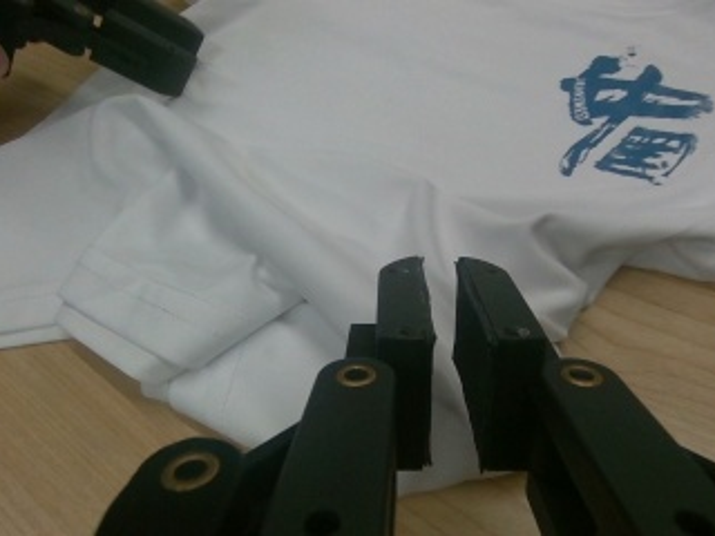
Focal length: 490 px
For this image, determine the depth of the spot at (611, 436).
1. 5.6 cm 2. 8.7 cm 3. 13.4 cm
1. 5.6 cm
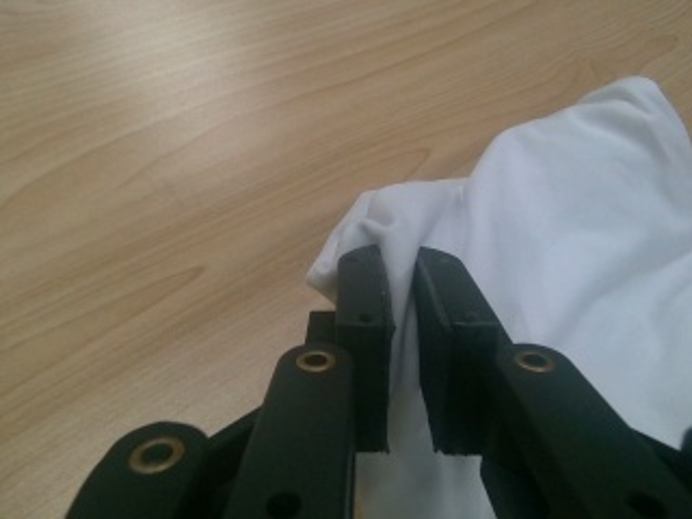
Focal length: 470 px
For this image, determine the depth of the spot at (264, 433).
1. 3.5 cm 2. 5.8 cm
2. 5.8 cm
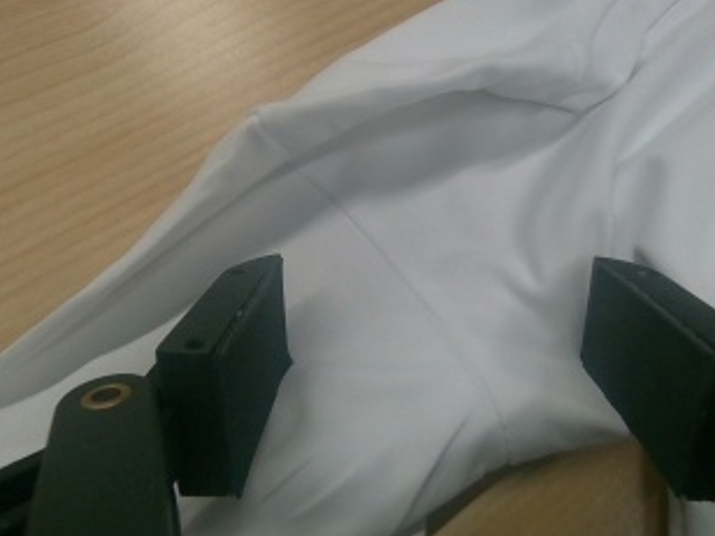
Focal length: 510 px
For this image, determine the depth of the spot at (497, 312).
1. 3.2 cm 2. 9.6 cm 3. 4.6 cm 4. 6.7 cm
2. 9.6 cm
